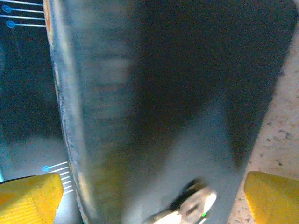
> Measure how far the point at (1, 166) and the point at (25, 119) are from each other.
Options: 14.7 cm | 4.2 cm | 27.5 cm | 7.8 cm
14.7 cm
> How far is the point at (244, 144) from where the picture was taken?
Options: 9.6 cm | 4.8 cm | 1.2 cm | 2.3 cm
9.6 cm
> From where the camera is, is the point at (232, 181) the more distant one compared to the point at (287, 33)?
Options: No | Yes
Yes
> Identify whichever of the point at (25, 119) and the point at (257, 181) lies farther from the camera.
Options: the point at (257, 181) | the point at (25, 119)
the point at (25, 119)
